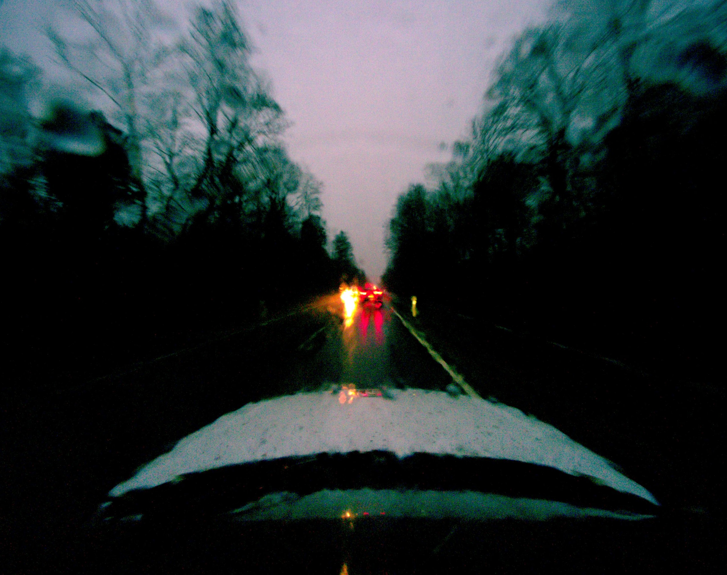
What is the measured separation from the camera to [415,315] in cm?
1499

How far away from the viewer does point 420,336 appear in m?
8.33

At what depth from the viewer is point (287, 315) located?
1724 centimetres

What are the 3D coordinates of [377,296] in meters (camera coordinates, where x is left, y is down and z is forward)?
(-0.66, 0.82, 21.01)

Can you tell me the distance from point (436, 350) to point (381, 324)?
1439 cm

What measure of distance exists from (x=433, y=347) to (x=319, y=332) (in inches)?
173

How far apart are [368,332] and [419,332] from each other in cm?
1249

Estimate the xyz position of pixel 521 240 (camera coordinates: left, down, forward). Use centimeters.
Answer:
(-919, -268, 1632)

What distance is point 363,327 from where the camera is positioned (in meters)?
20.8

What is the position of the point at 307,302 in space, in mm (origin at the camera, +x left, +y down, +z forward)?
(9292, 2435, 41365)

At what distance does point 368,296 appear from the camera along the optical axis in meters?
21.0

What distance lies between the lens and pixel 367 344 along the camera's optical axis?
7240mm

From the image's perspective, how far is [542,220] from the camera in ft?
49.7

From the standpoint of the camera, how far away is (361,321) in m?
20.9

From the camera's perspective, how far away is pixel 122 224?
18506 millimetres
